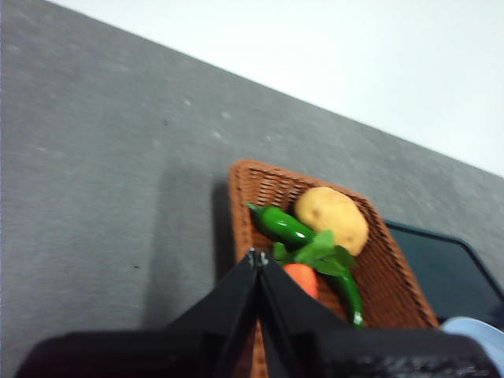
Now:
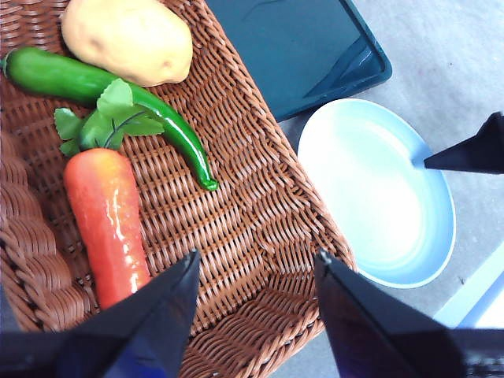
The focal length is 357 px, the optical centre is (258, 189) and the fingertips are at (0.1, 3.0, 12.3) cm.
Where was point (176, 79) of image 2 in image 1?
[351, 252]
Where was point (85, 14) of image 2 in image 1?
[317, 196]
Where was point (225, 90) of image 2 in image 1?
[386, 270]
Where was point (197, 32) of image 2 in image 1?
[370, 231]
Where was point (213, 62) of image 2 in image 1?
[379, 251]
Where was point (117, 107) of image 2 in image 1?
[323, 245]
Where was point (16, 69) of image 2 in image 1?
[264, 214]
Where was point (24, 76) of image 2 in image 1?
[267, 219]
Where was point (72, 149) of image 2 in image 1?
[284, 263]
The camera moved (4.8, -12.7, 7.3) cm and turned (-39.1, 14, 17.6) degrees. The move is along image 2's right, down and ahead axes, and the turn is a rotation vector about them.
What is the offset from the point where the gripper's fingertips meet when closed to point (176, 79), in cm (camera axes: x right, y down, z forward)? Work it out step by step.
Match in image 1: (351, 252)
Lens distortion: small
With the camera's turn undone = (351, 252) rotated by (39.1, -14, -17.6) degrees = (241, -27)
Disparity in y = -27 - 79 = -106 px
Pixels from centre = -27 - 189 = -216 px
Depth = (focal length · move down - pixels from centre · move ahead) / disparity = (357 · (-12.7) - (-216) · 7.3) / (-106) = (-4533.9 - (-1576.8)) / (-106) = -2957.1 / (-106) = 27.9 cm
Right of the camera = (x - centre x) · depth / focal length = (176 - 258) · 27.9 / 357 = -6.4 cm
Down from the camera = (y - centre y) · depth / focal length = (79 - 189) · 27.9 / 357 = -8.6 cm
Offset = (right, down, depth) - fingertips = (-6.4, -8.6, 27.9) - (0.1, 3.0, 12.3) = (-6.5, -11.6, 15.6) cm
Between the fingers? no
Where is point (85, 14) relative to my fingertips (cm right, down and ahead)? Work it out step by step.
Match in image 1: (317, 196)
Lens distortion: small
With the camera's turn undone = (317, 196) rotated by (39.1, -14, -17.6) degrees = (184, -95)
Disparity in y = -95 - 14 = -109 px
Pixels from centre = -95 - 189 = -284 px
Depth = (focal length · move down - pixels from centre · move ahead) / disparity = (357 · (-12.7) - (-284) · 7.3) / (-109) = (-4533.9 - (-2073.2)) / (-109) = -2460.7 / (-109) = 22.6 cm
Right of the camera = (x - centre x) · depth / focal length = (85 - 258) · 22.6 / 357 = -11.0 cm
Down from the camera = (y - centre y) · depth / focal length = (14 - 189) · 22.6 / 357 = -11.1 cm
Offset = (right, down, depth) - fingertips = (-11.0, -11.1, 22.6) - (0.1, 3.0, 12.3) = (-11.1, -14.1, 10.3) cm
Between the fingers? no
